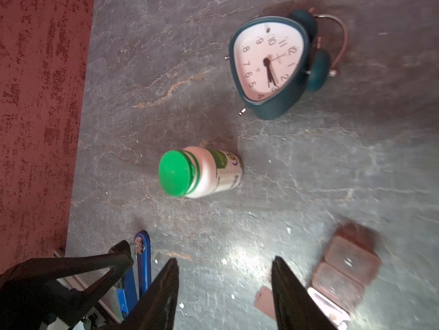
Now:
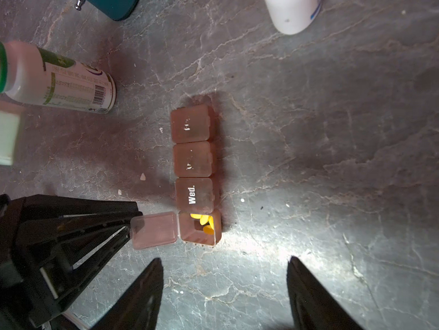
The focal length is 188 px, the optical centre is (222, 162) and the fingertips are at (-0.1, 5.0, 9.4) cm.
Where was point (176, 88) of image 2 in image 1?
[316, 201]
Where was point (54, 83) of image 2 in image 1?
[218, 184]
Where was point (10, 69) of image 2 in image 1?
[200, 176]
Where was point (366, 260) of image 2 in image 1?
out of view
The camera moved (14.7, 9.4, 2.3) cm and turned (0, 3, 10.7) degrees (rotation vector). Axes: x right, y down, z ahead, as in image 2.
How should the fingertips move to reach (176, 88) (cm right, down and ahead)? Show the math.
Same point in image 1: (316, 201)
Lens distortion: small
Without the rotation = (316, 201) rotated by (0, -3, -10.7) degrees = (309, 183)
Shift in x = 309 - 176 = 133 px
Pixels from centre = 309 - 222 = 87 px
Depth = (focal length * move right - pixels from centre * move ahead) / shift = (188 * 14.7 - 87 * 2.3) / 133 = (2763.6 - 200.1) / 133 = 2563.5 / 133 = 19.3 cm
Right of the camera ~ -4.8 cm
Down from the camera ~ -7.1 cm
Offset = (right, down, depth) - fingertips = (-4.8, -7.1, 19.3) - (-0.1, 5.0, 9.4) = (-4.7, -12.1, 9.9) cm
Between the fingers? no
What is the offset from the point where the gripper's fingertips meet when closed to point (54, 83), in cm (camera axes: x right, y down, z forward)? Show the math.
Same point in image 1: (218, 184)
Lens distortion: small
Without the rotation = (218, 184) rotated by (0, -3, -10.7) degrees = (212, 185)
Shift in x = 212 - 54 = 158 px
Pixels from centre = 212 - 222 = -10 px
Depth = (focal length * move right - pixels from centre * move ahead) / shift = (188 * 14.7 - (-10) * 2.3) / 158 = (2763.6 - (-23)) / 158 = 2786.6 / 158 = 17.6 cm
Right of the camera ~ -15.8 cm
Down from the camera ~ -6.9 cm
Offset = (right, down, depth) - fingertips = (-15.8, -6.9, 17.6) - (-0.1, 5.0, 9.4) = (-15.7, -11.9, 8.2) cm
Between the fingers? no
